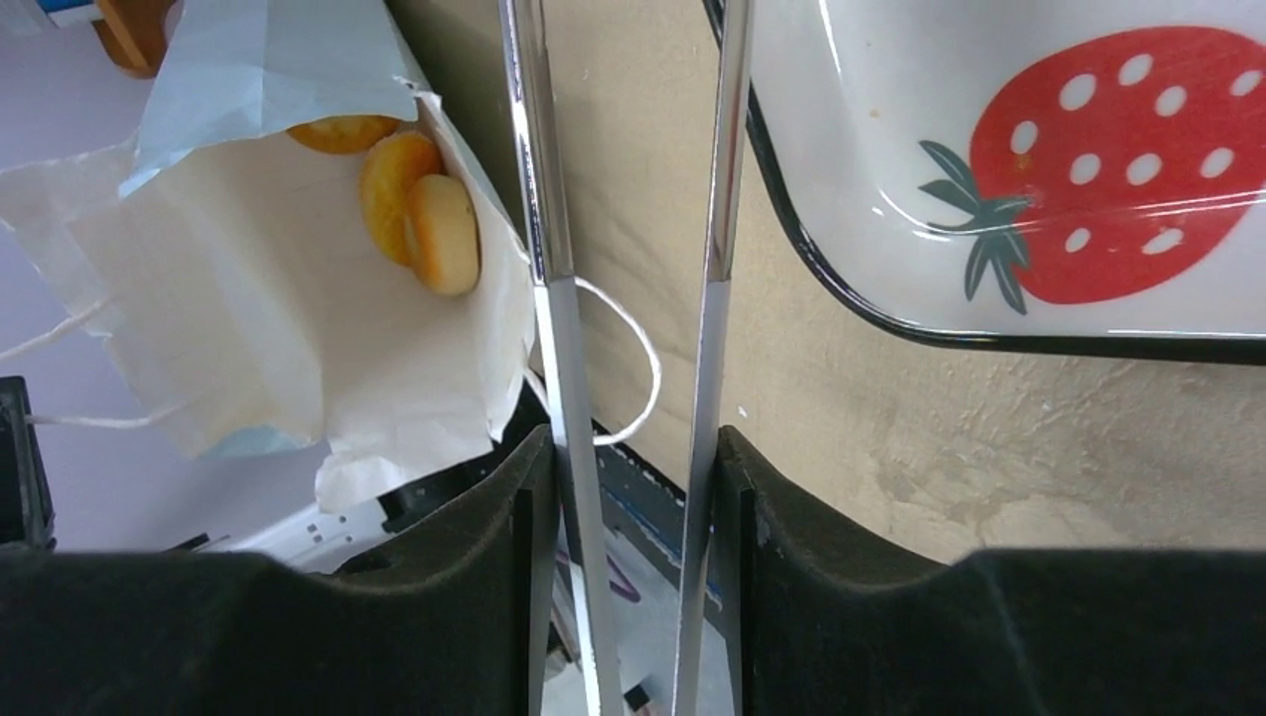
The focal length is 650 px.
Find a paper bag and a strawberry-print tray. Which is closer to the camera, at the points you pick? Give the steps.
Paper bag: at (282, 342), depth ≈ 38.3 cm
Strawberry-print tray: at (1008, 145), depth ≈ 12.6 cm
Depths: 12.6 < 38.3
Answer: strawberry-print tray
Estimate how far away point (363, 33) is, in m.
0.33
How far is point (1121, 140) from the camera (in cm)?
10.9
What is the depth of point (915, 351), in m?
0.18
